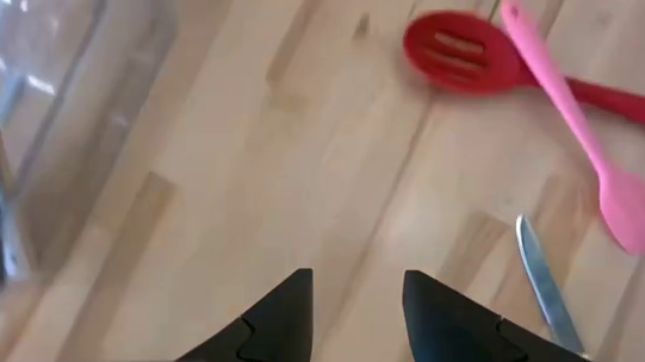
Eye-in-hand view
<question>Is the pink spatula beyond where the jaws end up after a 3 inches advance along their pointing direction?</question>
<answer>yes</answer>
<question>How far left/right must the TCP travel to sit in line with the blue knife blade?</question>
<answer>right by 5.6 inches</answer>
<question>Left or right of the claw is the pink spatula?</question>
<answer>right</answer>
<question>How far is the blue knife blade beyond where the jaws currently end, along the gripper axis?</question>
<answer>6.0 inches</answer>
